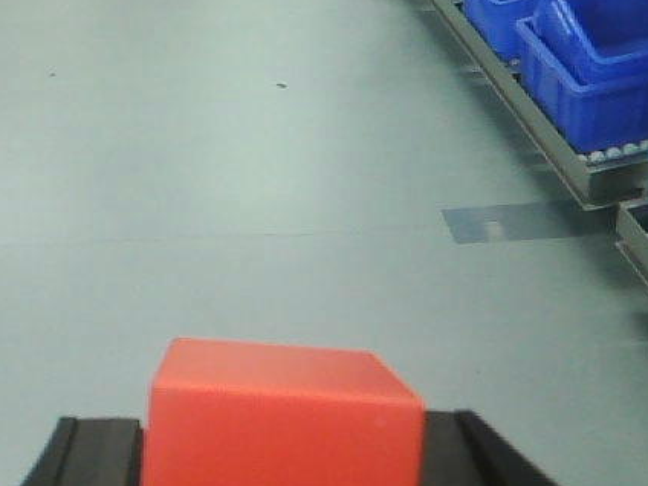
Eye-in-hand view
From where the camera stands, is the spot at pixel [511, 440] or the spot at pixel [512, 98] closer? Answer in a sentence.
The nearer one is the spot at pixel [511, 440].

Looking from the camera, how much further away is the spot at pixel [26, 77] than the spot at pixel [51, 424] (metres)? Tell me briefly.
1.00 m.

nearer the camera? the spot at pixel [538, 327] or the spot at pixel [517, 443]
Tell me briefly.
The spot at pixel [517, 443], by the look of it.

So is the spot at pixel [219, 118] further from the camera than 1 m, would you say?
yes

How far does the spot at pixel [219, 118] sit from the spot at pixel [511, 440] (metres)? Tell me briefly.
Best guess: 1.21 m.

